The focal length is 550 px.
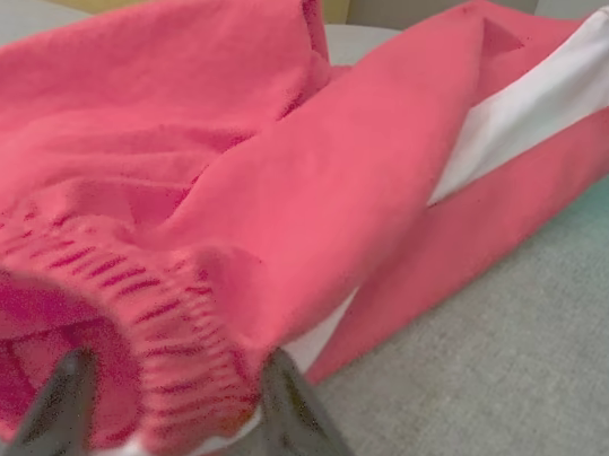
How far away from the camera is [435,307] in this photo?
0.210 meters

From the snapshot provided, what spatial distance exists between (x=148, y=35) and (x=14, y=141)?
59 mm

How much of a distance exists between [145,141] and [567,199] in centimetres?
17.3

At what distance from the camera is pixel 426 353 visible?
18.6cm

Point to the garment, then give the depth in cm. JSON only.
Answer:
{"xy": [128, 137], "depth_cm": 17.5}

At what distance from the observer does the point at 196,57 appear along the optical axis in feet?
0.653

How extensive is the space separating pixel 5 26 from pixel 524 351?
538 millimetres

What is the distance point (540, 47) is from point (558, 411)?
0.545ft

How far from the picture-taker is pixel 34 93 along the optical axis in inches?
7.14

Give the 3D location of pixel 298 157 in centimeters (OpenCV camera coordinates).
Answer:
(-0.2, -2.2, 18.4)

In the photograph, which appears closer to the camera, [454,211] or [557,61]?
[454,211]

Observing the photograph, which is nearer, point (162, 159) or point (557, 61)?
point (162, 159)

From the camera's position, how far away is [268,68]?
0.673 ft

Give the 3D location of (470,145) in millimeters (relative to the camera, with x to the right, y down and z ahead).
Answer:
(60, -29, 231)

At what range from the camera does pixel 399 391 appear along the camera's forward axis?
169 mm

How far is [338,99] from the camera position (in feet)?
0.684

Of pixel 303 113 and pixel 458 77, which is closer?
pixel 303 113

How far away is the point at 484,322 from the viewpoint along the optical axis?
207mm
